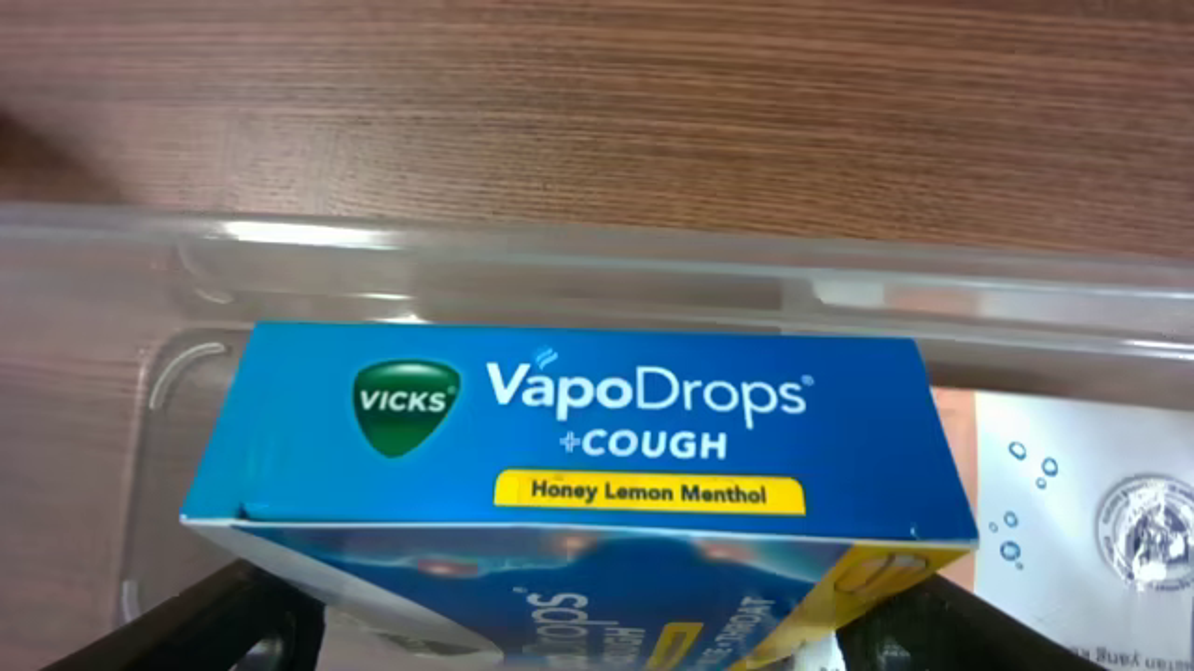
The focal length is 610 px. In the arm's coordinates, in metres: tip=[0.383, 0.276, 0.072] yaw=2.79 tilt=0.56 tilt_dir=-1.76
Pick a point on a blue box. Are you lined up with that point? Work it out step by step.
Blue box: pixel (569, 500)
Spot straight below the gripper: (590, 555)
Error right in the picture ~ 0.002 m
Error up in the picture ~ 0.015 m
Picture right, in the arm's axes = (cos(yaw), sin(yaw)) = (cos(2.79), sin(2.79)) = (-0.939, 0.344)
Picture up, in the arm's axes = (-sin(yaw), cos(yaw)) = (-0.344, -0.939)
Move = error right * picture right + error up * picture up = 0.002 * (-0.939, 0.344) + 0.015 * (-0.344, -0.939) = (-0.007, -0.013) m
Target = tip + move = (0.383, 0.276) + (-0.007, -0.013) = (0.376, 0.263) m
Length of the move = sqrt((-0.007)**2 + (-0.013)**2) = 0.015 m
Lined up (within 0.02 m)? 0.015 < 0.02, so yes
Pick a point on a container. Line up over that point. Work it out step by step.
Container: pixel (138, 289)
Spot straight below the gripper: (590, 555)
Error right in the picture ~ -0.164 m
Error up in the picture ~ 0.063 m
Picture right, in the arm's axes = (cos(yaw), sin(yaw)) = (cos(2.79), sin(2.79)) = (-0.939, 0.344)
Picture up, in the arm's axes = (-sin(yaw), cos(yaw)) = (-0.344, -0.939)
Move = error right * picture right + error up * picture up = -0.164 * (-0.939, 0.344) + 0.063 * (-0.344, -0.939) = (0.132, -0.116) m
Target = tip + move = (0.383, 0.276) + (0.132, -0.116) = (0.515, 0.160) m
Length of the move = sqrt(0.132**2 + (-0.116)**2) = 0.176 m
Lined up to begin with (within 0.02 m)? 0.176 >= 0.02, so no
